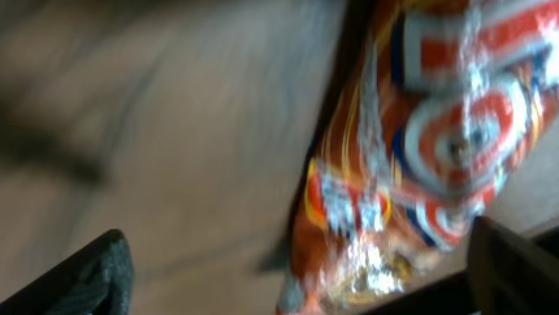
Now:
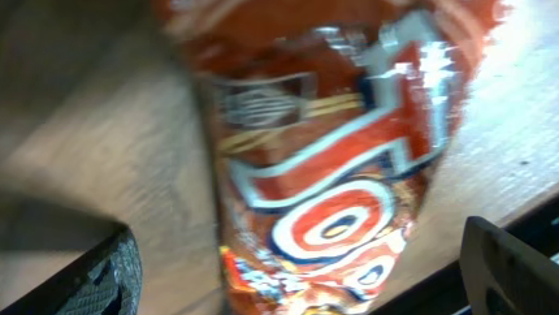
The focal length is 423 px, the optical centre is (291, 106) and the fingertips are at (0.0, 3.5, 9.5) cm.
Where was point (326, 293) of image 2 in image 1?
[399, 238]
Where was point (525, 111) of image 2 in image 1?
out of view
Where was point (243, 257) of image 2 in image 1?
[341, 173]
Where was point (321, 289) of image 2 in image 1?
[396, 232]
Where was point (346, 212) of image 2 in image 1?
[481, 124]
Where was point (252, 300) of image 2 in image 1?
[323, 236]
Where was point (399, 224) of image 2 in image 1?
[513, 165]
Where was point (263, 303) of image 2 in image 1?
[332, 242]
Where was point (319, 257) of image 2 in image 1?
[431, 176]
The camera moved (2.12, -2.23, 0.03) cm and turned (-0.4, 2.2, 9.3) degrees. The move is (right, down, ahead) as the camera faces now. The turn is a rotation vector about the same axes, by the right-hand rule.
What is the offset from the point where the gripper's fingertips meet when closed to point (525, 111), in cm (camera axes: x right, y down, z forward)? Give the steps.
Same point in image 1: out of view, so can't triangulate
Depth ≈ 11.8 cm
Right of the camera = (x - centre x) × depth / focal length = (525 - 291) × 11.8 / 423 = 6.5 cm
Down from the camera = (y - centre y) × depth / focal length = (111 - 106) × 11.8 / 423 = 0.1 cm
Offset = (right, down, depth) - fingertips = (6.5, 0.1, 11.8) - (0.0, 3.5, 9.5) = (6.5, -3.4, 2.3) cm
Would closing now pinch that exact spot? no
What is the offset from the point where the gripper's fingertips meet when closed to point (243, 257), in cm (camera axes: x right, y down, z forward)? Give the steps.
Same point in image 1: (341, 173)
Lens distortion: small
With the camera's turn undone = (341, 173) rotated by (0.4, -2.2, -9.3) degrees = (334, 162)
Disparity in y = 162 - 257 = -95 px
Pixels from centre = 162 - 106 = 56 px
Depth = (focal length × move down - pixels from centre × move ahead) / disparity = (423 × (-2.23) - 56 × 0.03) / (-95) = (-943.29 - 1.68) / (-95) = -944.97 / (-95) = 9.9 cm
Right of the camera = (x - centre x) × depth / focal length = (243 - 291) × 9.9 / 423 = -1.1 cm
Down from the camera = (y - centre y) × depth / focal length = (257 - 106) × 9.9 / 423 = 3.5 cm
Offset = (right, down, depth) - fingertips = (-1.1, 3.5, 9.9) - (0.0, 3.5, 9.5) = (-1.1, 0.0, 0.4) cm
Would closing now pinch that exact spot? yes
